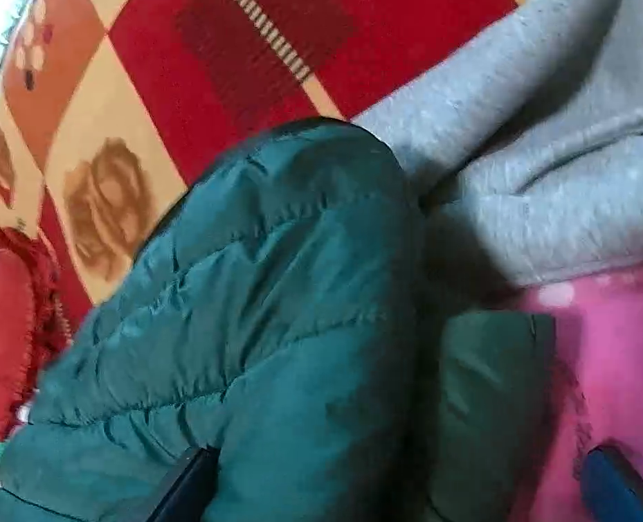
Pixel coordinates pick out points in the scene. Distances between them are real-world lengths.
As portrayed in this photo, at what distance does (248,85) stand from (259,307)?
0.762 feet

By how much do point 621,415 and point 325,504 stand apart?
0.078 meters

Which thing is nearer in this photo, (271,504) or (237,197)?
(271,504)

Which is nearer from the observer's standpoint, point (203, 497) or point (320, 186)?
point (203, 497)

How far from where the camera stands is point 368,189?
0.125 meters

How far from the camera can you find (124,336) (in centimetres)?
14.7

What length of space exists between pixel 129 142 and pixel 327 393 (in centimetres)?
37.7

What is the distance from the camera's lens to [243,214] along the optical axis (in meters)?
0.132

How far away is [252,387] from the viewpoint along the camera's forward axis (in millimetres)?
104

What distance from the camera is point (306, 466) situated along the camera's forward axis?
81mm

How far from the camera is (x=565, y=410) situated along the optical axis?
0.098 m

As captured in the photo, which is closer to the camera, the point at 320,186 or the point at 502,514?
the point at 502,514

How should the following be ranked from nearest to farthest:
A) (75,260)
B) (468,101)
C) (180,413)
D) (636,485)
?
1. (636,485)
2. (180,413)
3. (468,101)
4. (75,260)

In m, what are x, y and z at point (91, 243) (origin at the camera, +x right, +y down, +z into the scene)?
(-0.280, -0.031, 0.466)

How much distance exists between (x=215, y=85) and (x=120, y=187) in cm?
16.6

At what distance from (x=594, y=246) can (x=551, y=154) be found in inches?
1.82

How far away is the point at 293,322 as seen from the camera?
107 millimetres

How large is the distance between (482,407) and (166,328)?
98mm

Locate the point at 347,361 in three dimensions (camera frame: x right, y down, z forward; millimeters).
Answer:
(5, 22, 92)

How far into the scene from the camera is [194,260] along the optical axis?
139 millimetres

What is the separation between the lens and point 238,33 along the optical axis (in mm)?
285

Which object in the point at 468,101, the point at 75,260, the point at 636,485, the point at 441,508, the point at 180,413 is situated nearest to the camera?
the point at 636,485

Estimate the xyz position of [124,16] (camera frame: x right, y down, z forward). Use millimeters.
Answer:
(-199, -242, 336)
